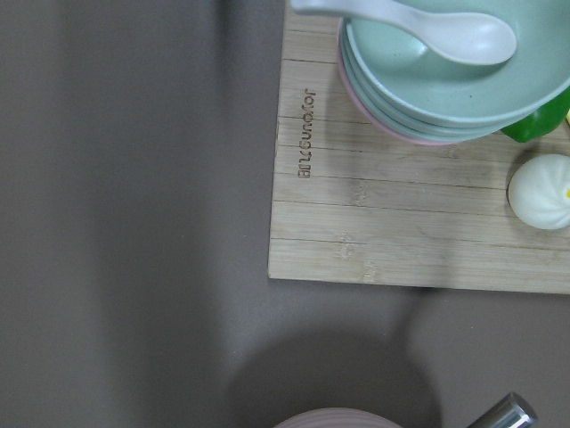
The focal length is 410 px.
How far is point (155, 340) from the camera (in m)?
0.354
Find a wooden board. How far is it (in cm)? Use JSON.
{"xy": [385, 209], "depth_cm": 33.8}
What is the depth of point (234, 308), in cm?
35.5
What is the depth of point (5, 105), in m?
0.335
